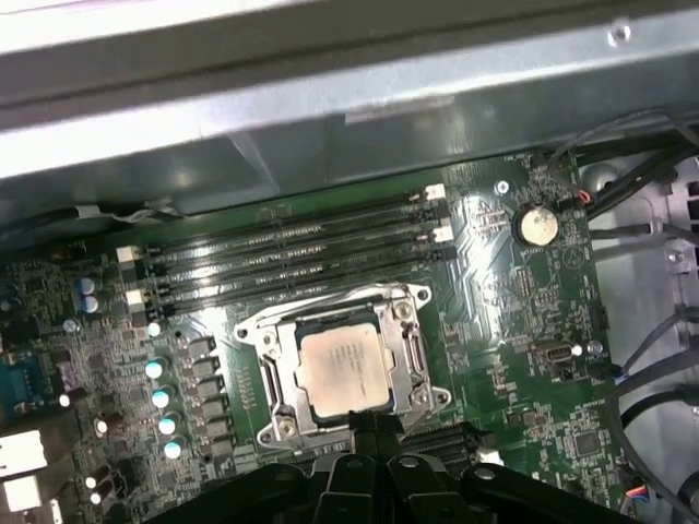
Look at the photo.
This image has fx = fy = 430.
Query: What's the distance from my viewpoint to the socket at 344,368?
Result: About 21.9 cm
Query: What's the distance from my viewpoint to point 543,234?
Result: About 22.5 cm
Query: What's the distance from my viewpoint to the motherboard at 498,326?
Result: About 23.2 cm
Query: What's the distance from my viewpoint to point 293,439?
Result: About 22.5 cm
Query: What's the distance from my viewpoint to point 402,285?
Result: About 22.3 cm
